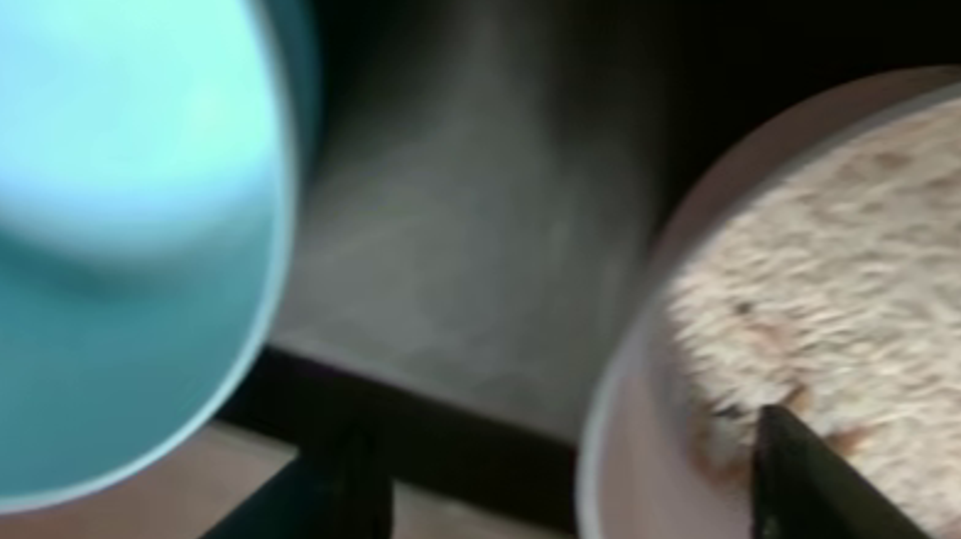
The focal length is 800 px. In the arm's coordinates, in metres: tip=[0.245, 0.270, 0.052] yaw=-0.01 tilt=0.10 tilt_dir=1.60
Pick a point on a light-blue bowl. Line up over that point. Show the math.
Light-blue bowl: pixel (55, 101)
Spot straight below the gripper: (564, 266)
Error right in the image ≈ -0.092 m
Error up in the image ≈ 0.031 m
Image right, in the arm's axes = (cos(yaw), sin(yaw)) = (cos(-0.01), sin(-0.01)) = (1.000, -0.010)
Image up, in the arm's axes = (-sin(yaw), cos(yaw)) = (0.010, 1.000)
Move = error right * image right + error up * image up = -0.092 * (1.000, -0.010) + 0.031 * (0.010, 1.000) = (-0.092, 0.032) m
Target = tip + move = (0.245, 0.270) + (-0.092, 0.032) = (0.153, 0.302) m
Distance to move = sqrt((-0.092)^2 + 0.032^2) = 0.097 m
Lined up already (within 0.02 m)? 0.097 >= 0.02, so no
